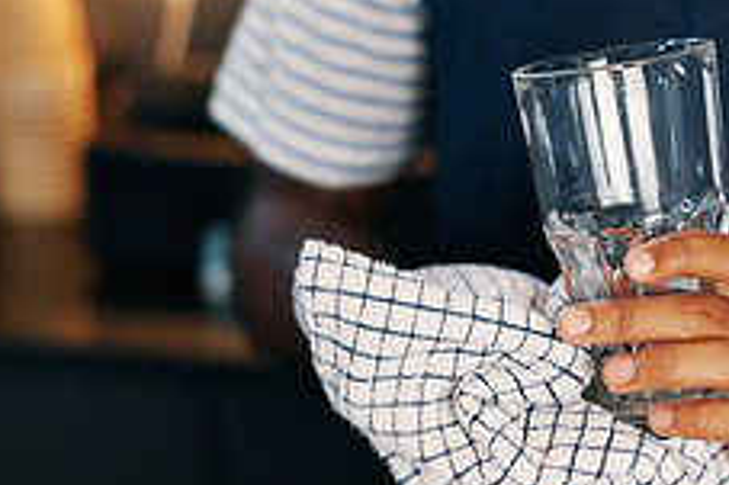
distance camera to the stack of paper cup at pixel 33,78	1.92 metres.
the empty glass tumbler depth from viewpoint	1.00 metres.
nearer item, the spot at pixel 685,313 vs the spot at pixel 72,332	The spot at pixel 685,313.
the spot at pixel 422,428 vs the spot at pixel 255,480 closest	The spot at pixel 422,428.
spatial distance the empty glass tumbler at pixel 624,168 to the stack of paper cup at pixel 33,78	1.03 metres.
